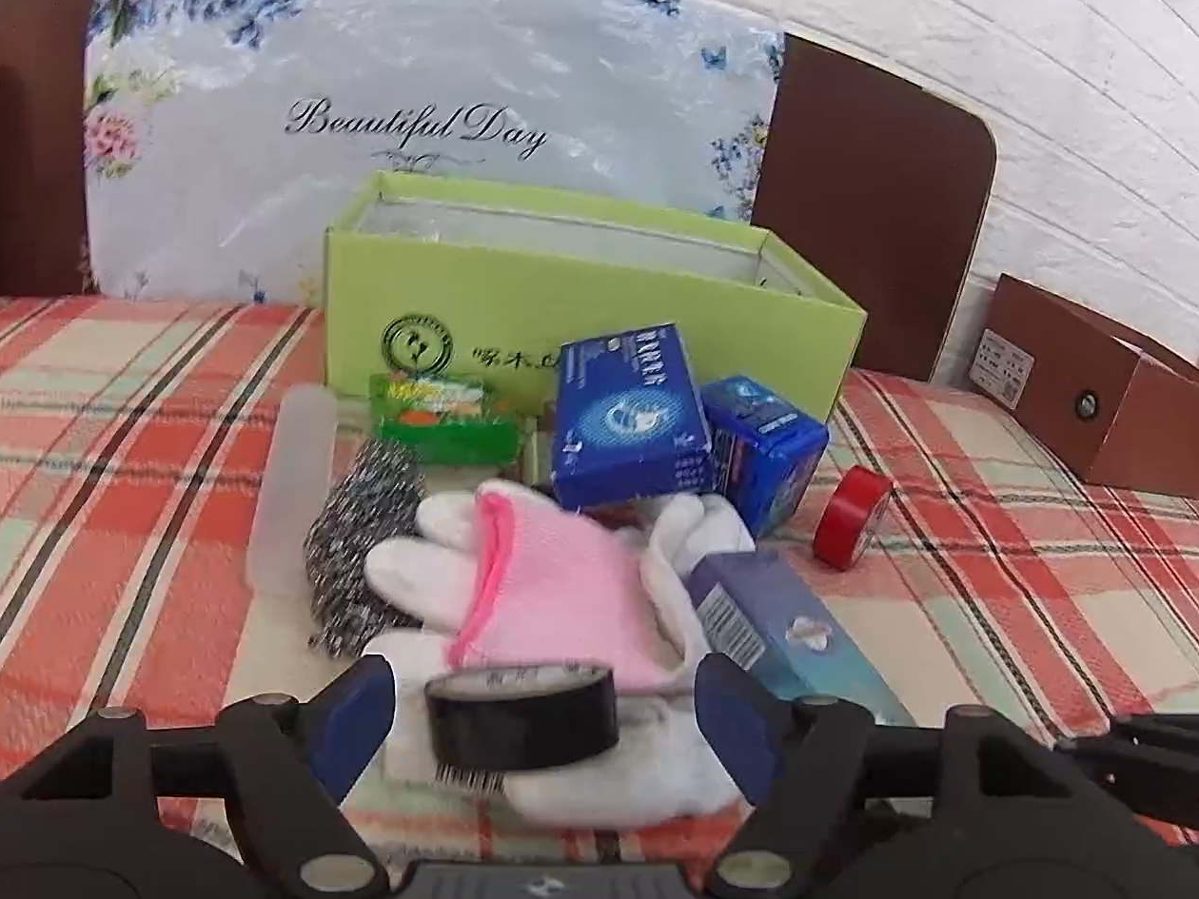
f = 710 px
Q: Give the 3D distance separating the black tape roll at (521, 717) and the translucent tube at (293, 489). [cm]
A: about 18.0 cm
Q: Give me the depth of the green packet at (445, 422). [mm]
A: about 289 mm
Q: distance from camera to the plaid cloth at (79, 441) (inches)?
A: about 11.0 in
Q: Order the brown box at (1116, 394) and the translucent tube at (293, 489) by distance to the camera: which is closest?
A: the translucent tube
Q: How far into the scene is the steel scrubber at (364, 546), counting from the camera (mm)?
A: about 212 mm
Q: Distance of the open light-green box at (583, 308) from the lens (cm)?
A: about 32.7 cm
